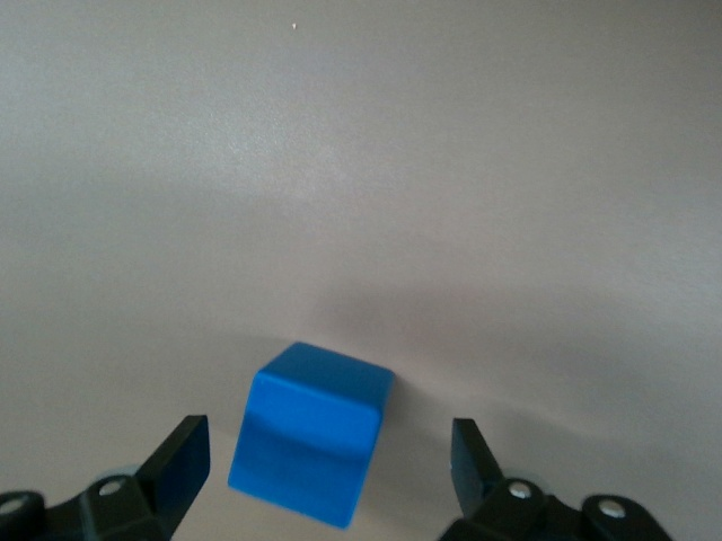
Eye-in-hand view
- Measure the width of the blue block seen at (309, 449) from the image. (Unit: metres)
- 0.048m
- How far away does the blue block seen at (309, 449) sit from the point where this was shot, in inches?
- 6.1in
